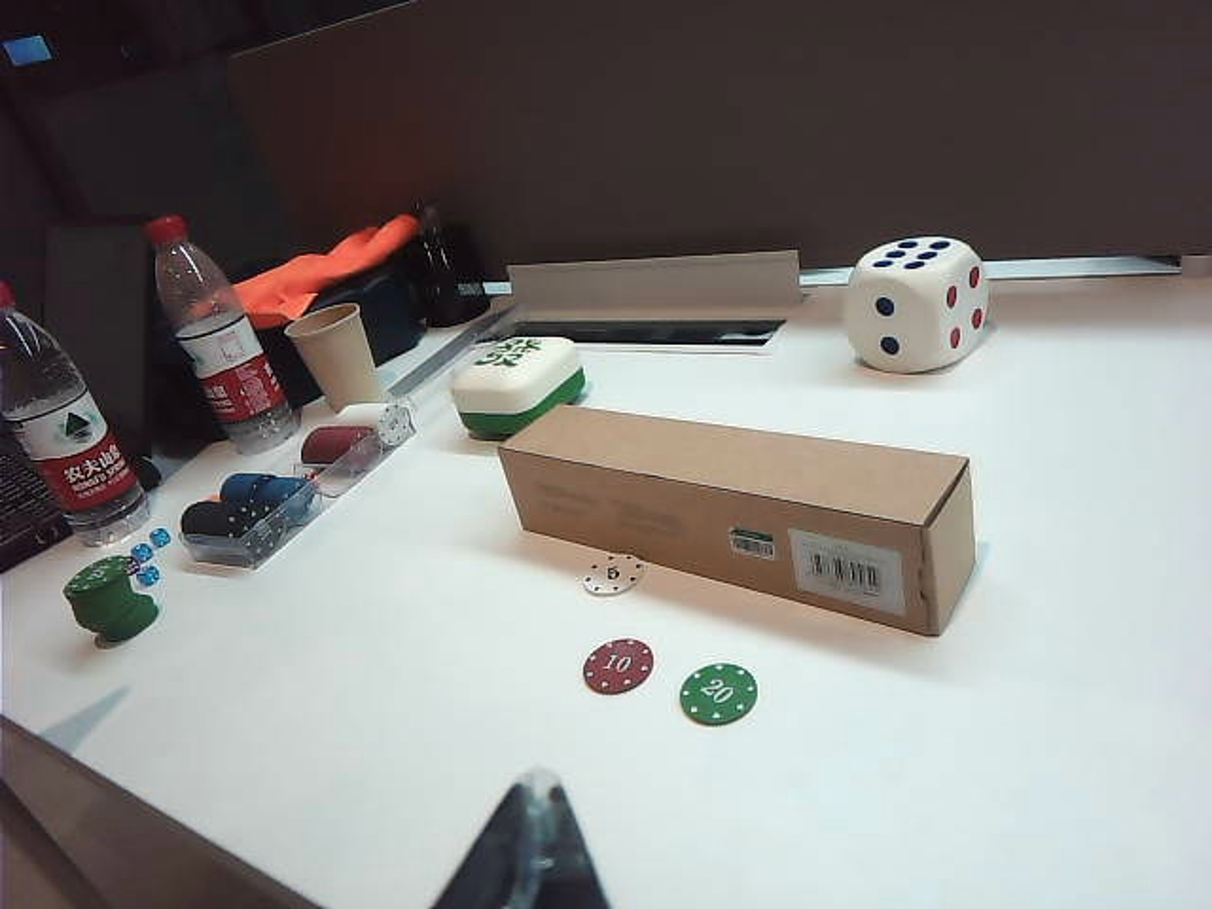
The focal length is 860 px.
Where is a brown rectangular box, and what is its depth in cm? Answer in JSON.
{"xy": [743, 508], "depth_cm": 46.2}
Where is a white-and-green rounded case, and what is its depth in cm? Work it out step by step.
Pixel: (516, 385)
Edges: (458, 413), (576, 347)
Apparent size = √((576 - 458)² + (413 - 347)²) = 135 px
Physical size ≈ 11.5 cm
Distance from the camera = focal length · physical size / apparent size = 860 · 11.5 / 135 = 73.3 cm
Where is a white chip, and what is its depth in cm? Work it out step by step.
Pixel: (610, 574)
Edges: (584, 575), (641, 575)
Apparent size = 641 - 584 = 57 px
Physical size ≈ 3.7 cm
Distance from the camera = focal length · physical size / apparent size = 860 · 3.7 / 57 = 55.8 cm
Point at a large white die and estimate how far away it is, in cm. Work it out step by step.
Pixel: (913, 302)
Edges: (842, 312), (989, 299)
Apparent size = √((989 - 842)² + (312 - 299)²) = 148 px
Physical size ≈ 10.9 cm
Distance from the camera = focal length · physical size / apparent size = 860 · 10.9 / 148 = 63.3 cm
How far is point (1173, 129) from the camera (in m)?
0.639
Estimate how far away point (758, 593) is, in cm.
48.6
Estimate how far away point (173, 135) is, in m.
2.964
